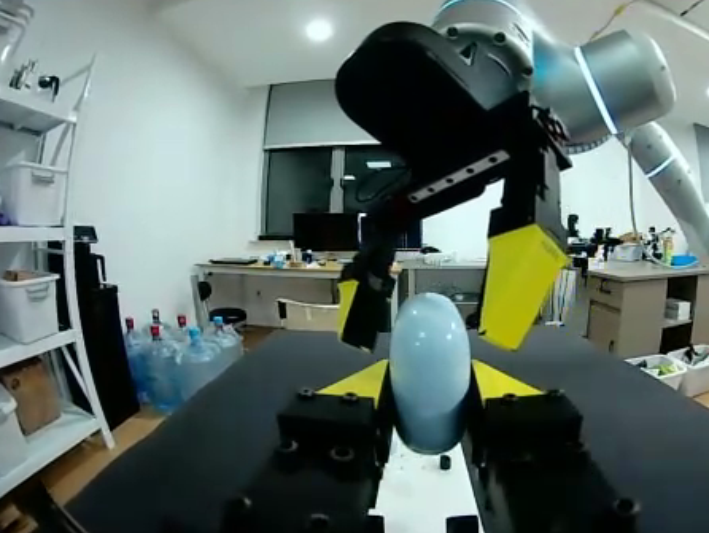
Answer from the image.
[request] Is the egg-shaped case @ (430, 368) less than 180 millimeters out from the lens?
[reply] Yes.
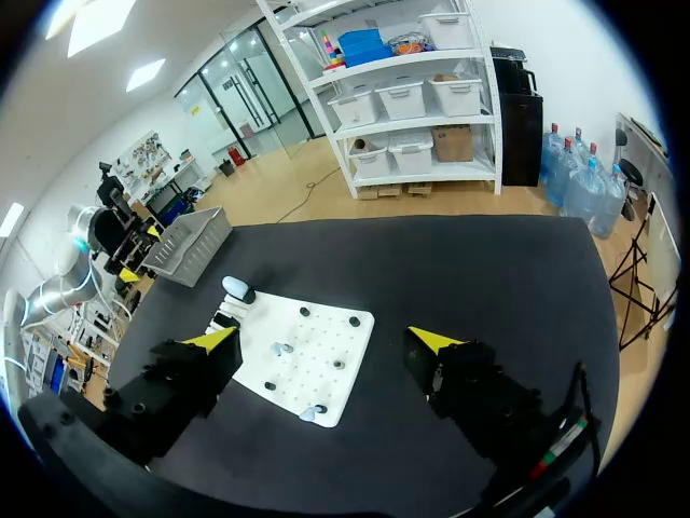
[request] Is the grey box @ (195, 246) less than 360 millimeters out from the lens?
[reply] No.
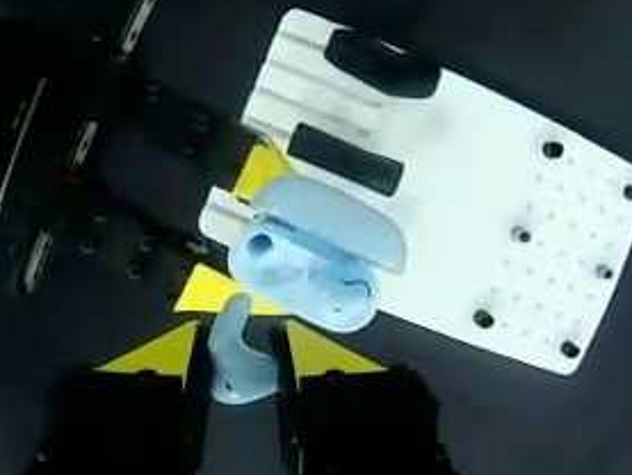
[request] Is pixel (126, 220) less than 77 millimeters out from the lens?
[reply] No.
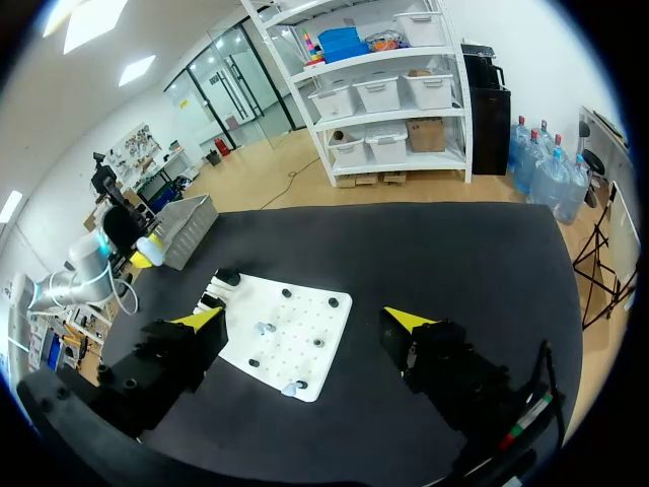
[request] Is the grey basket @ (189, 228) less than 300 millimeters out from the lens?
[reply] No.
